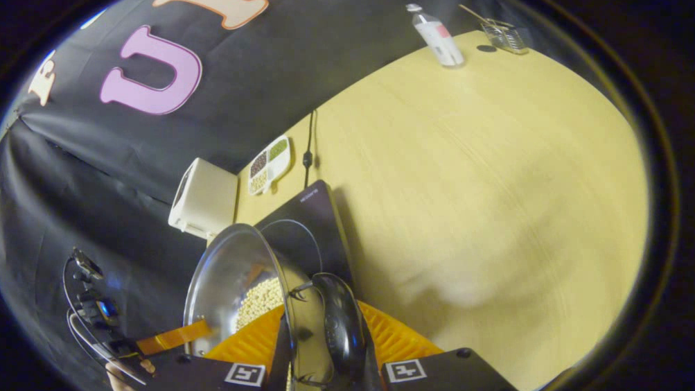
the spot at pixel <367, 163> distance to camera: 0.389 m
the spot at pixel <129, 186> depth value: 0.571 m
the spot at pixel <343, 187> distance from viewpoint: 0.394 m
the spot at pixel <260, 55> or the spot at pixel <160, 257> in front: the spot at pixel <260, 55>
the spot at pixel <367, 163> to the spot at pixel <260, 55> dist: 0.395 m
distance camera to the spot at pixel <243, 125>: 0.562 m
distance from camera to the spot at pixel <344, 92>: 0.557 m
